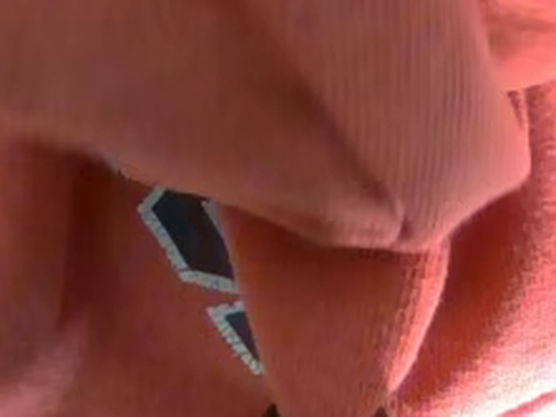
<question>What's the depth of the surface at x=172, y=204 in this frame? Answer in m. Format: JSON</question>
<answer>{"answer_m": 0.129}</answer>
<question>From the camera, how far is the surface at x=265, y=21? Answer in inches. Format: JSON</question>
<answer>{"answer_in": 4.2}</answer>
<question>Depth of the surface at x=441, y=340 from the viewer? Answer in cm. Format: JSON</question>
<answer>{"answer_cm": 13.8}</answer>
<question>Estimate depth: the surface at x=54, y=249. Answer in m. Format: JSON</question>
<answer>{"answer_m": 0.132}</answer>
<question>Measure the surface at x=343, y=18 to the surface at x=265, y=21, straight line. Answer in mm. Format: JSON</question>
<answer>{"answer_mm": 10}</answer>
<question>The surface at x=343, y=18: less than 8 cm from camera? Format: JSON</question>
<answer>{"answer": false}</answer>
